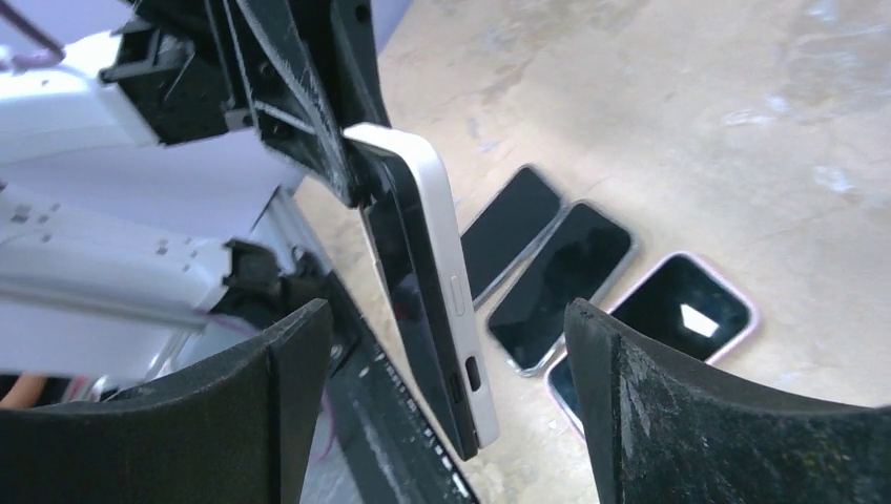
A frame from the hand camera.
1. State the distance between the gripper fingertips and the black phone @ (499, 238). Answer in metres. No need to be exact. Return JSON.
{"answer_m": 0.30}
